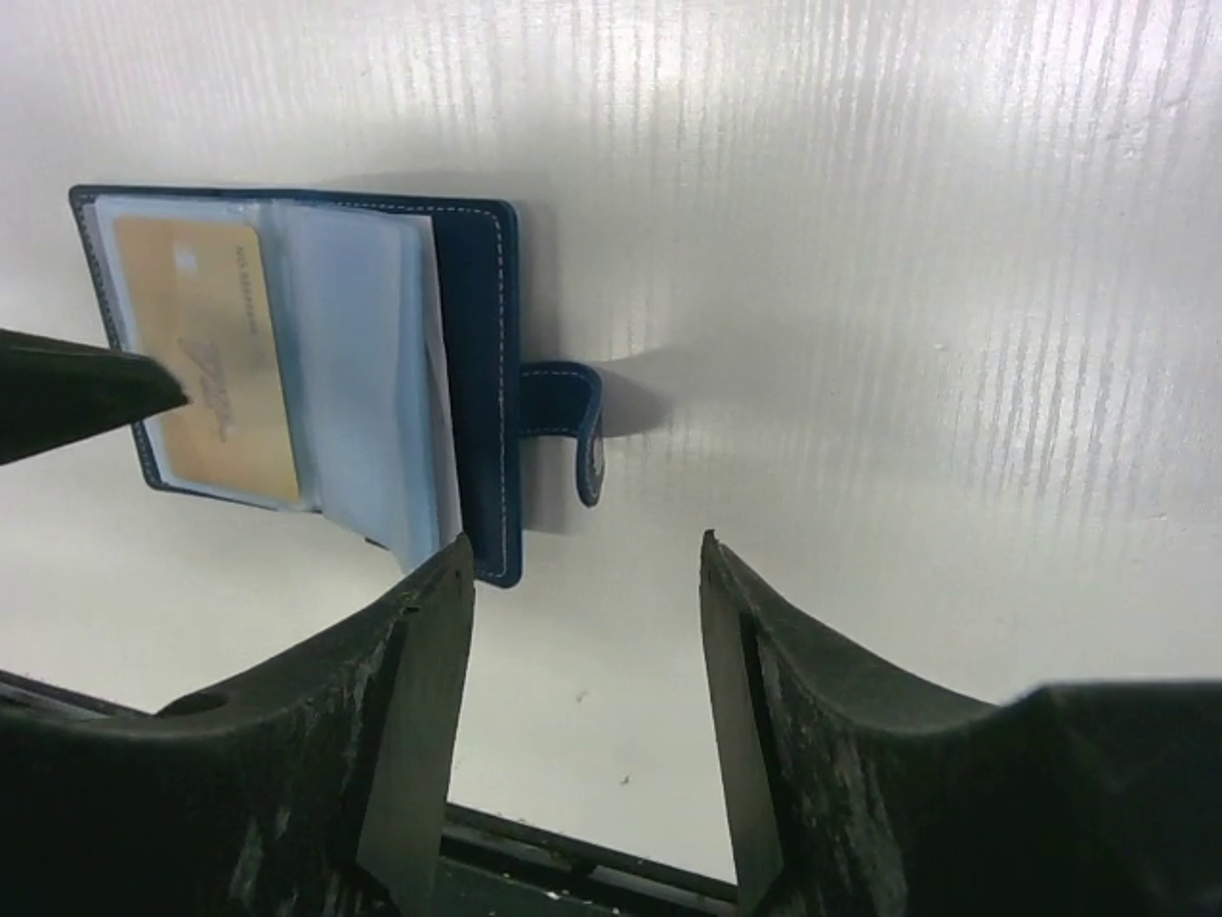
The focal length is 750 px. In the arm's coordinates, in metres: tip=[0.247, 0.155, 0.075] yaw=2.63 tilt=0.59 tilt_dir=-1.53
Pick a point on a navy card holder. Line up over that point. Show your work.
Navy card holder: at (506, 400)
Where the gripper would land: (668, 456)
Error right in the picture ≈ -0.038 m
Error up in the picture ≈ 0.018 m
Picture right, in the arm's axes = (cos(yaw), sin(yaw)) = (cos(2.63), sin(2.63)) = (-0.872, 0.490)
Picture up, in the arm's axes = (-sin(yaw), cos(yaw)) = (-0.490, -0.872)
Move = error right × picture right + error up × picture up = -0.038 × (-0.872, 0.490) + 0.018 × (-0.490, -0.872) = (0.024, -0.034) m
Goal = tip + move = (0.247, 0.155) + (0.024, -0.034) = (0.271, 0.121) m
Distance to move = √(0.024² + (-0.034)²) = 0.042 m
Already lined up (within 0.02 m)? 0.042 ≥ 0.02, so no
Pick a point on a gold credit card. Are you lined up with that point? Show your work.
Gold credit card: at (193, 272)
Where the gripper would land: (668, 456)
Error right in the picture ≈ -0.141 m
Error up in the picture ≈ 0.046 m
Picture right, in the arm's axes = (cos(yaw), sin(yaw)) = (cos(2.63), sin(2.63)) = (-0.872, 0.490)
Picture up, in the arm's axes = (-sin(yaw), cos(yaw)) = (-0.490, -0.872)
Move = error right × picture right + error up × picture up = -0.141 × (-0.872, 0.490) + 0.046 × (-0.490, -0.872) = (0.100, -0.109) m
Goal = tip + move = (0.247, 0.155) + (0.100, -0.109) = (0.347, 0.046) m
Distance to move = √(0.100² + (-0.109)²) = 0.148 m
Lined up (within 0.02 m)? 0.148 ≥ 0.02, so no
